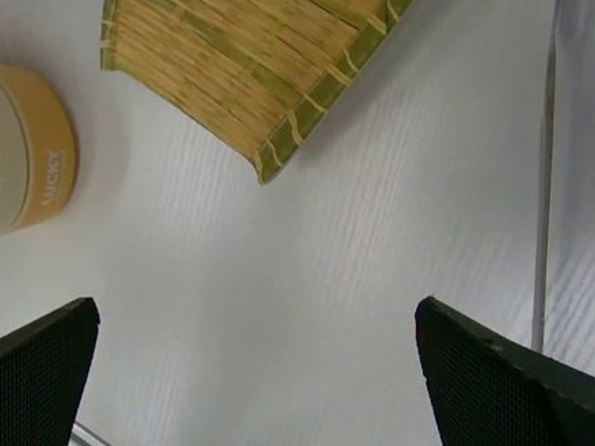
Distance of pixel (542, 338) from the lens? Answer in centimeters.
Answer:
25.6
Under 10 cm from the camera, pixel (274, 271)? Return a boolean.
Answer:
false
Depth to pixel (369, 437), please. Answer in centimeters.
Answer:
30.8
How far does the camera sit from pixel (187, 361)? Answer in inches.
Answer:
14.0
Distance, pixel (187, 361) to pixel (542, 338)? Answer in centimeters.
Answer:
21.8
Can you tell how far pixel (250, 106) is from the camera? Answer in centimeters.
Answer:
26.6
